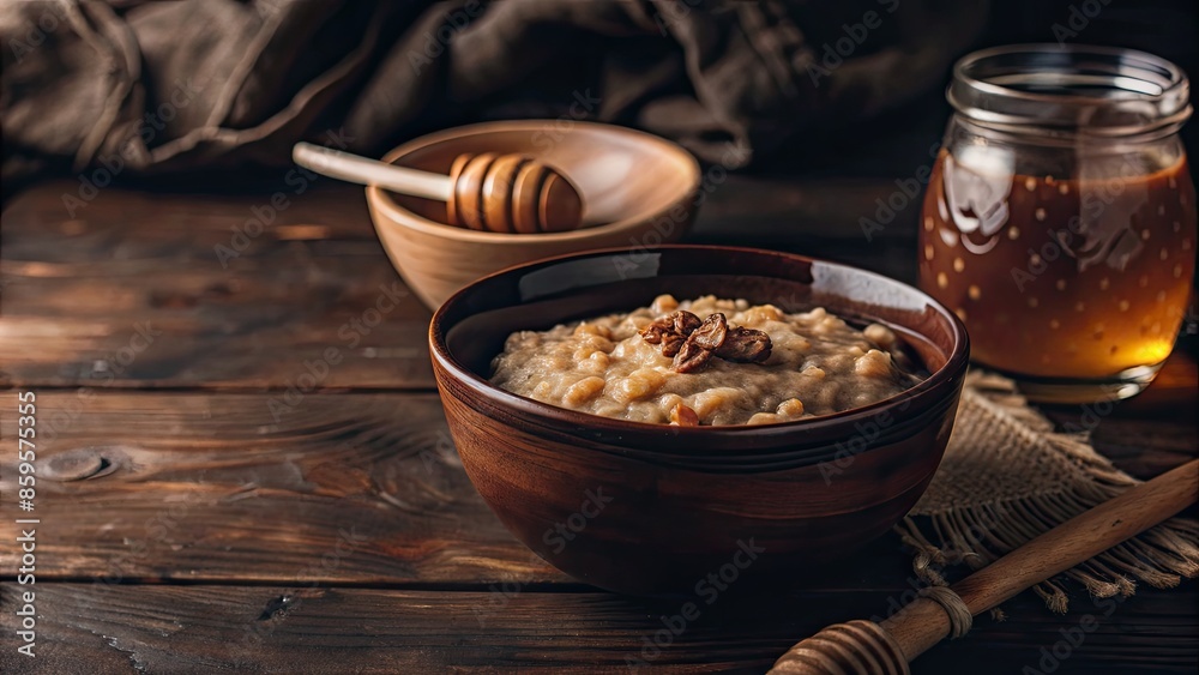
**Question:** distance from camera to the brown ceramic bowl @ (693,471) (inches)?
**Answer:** around 17.7 in

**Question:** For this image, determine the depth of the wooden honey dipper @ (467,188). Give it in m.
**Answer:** around 0.676 m

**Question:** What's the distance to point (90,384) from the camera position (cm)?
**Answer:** around 64.1 cm

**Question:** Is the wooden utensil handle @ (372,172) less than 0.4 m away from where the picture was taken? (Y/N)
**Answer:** N

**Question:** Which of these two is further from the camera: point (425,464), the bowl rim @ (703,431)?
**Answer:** point (425,464)

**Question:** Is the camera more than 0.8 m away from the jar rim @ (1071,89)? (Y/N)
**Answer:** N

